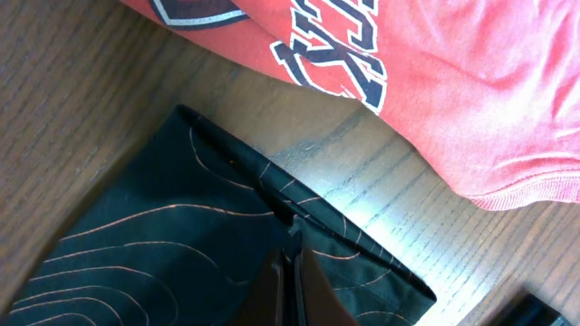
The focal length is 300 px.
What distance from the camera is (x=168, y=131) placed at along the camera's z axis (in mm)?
137

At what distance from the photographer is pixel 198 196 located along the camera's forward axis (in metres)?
0.14

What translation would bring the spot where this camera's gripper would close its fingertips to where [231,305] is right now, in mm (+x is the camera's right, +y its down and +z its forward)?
(-30, 43, 64)

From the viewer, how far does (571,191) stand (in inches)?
6.43

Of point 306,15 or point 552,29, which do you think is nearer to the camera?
point 306,15

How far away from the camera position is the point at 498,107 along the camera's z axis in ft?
0.48

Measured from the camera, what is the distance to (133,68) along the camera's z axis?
0.428 ft

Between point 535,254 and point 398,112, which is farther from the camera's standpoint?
point 535,254

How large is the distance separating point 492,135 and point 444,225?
5.7 cm

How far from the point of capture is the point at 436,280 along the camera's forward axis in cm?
17.9

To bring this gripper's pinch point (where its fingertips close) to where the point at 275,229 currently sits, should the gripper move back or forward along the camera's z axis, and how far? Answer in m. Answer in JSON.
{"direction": "forward", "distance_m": 0.060}

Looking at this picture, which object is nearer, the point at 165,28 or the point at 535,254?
the point at 165,28

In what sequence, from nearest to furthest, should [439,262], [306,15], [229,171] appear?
[306,15]
[229,171]
[439,262]

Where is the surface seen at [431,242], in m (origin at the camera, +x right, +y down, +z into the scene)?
(0.086, 0.048, 0.173)

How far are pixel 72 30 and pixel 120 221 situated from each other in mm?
87

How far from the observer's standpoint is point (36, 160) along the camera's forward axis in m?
0.13

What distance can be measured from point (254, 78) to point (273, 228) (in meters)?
0.08

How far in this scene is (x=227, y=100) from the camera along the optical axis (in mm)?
140

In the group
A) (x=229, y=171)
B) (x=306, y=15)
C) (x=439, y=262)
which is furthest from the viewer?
(x=439, y=262)

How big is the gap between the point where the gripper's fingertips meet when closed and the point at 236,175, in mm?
63

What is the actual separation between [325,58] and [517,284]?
0.19 metres

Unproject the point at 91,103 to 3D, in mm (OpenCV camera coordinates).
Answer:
(-88, -26, 130)

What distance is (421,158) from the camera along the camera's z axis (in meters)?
0.16

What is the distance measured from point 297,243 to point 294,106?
0.07 metres

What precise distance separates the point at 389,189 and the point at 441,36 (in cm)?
8.1

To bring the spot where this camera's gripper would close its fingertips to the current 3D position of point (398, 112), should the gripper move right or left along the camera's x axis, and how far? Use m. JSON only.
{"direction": "right", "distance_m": 0.050}

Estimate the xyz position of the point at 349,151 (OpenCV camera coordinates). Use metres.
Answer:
(0.032, -0.005, 0.154)
